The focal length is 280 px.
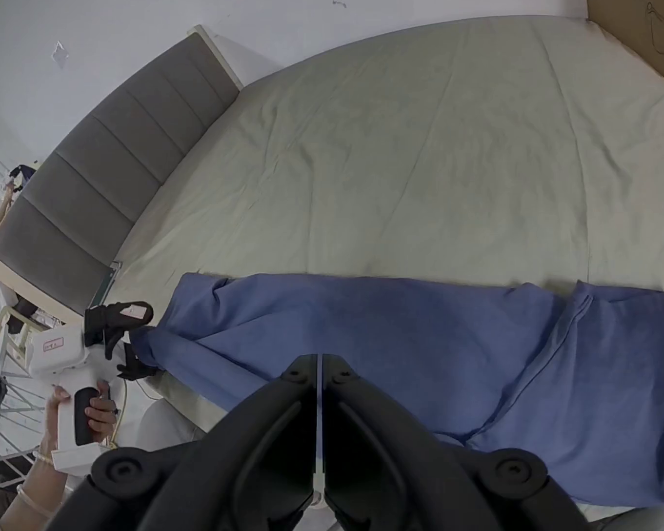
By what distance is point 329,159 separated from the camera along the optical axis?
1.405ft

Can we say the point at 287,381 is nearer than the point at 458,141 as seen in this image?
Yes

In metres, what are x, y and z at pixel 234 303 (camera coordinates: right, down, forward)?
(-0.119, 0.048, 0.325)

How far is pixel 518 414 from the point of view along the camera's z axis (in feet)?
0.516

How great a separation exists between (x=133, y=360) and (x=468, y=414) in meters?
0.401

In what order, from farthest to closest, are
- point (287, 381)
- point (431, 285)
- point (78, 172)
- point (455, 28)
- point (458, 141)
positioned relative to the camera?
point (455, 28) → point (78, 172) → point (458, 141) → point (431, 285) → point (287, 381)

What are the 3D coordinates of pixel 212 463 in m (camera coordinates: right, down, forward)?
(-0.025, 0.044, 0.048)

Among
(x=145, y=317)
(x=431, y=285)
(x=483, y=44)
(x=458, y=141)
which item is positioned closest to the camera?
(x=431, y=285)

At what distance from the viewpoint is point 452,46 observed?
0.510m

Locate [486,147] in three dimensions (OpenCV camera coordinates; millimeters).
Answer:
(208, -152, 311)

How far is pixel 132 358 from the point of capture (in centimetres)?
30.9

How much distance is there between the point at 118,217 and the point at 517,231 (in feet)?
3.038

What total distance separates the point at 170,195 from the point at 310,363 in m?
0.754

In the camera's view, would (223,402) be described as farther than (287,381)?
Yes

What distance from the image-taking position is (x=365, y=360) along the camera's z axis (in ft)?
0.769

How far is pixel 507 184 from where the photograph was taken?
0.273 meters

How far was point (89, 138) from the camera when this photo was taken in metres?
0.530

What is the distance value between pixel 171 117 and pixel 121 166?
27.0 cm

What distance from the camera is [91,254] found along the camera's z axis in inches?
22.91

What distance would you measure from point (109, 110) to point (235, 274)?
2.430 ft

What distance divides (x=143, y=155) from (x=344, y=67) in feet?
2.245

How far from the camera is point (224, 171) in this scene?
1.907 feet

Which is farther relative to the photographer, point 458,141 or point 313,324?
point 458,141
